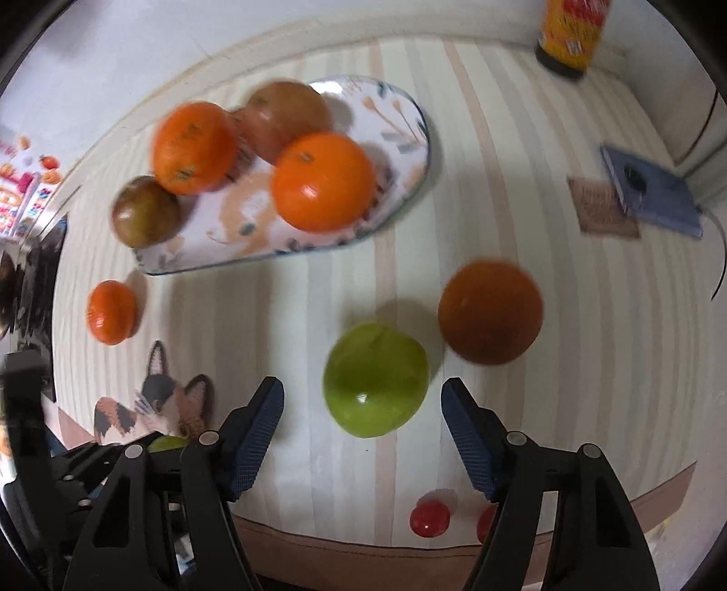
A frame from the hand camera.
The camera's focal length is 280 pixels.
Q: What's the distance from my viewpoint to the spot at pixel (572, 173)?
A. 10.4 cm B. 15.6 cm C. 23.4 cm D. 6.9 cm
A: B
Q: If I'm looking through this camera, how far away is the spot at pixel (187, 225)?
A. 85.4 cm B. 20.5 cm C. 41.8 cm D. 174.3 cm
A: B
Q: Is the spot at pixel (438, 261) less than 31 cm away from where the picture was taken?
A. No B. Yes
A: B
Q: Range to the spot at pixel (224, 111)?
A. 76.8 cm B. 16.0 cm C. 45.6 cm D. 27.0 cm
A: B
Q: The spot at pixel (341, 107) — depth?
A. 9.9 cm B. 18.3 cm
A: B
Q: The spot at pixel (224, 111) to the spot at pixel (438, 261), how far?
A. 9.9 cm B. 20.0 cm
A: B
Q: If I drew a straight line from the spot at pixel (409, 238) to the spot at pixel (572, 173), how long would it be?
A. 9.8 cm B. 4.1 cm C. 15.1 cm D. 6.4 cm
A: C
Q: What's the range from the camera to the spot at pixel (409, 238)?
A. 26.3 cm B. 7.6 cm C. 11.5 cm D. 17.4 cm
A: D
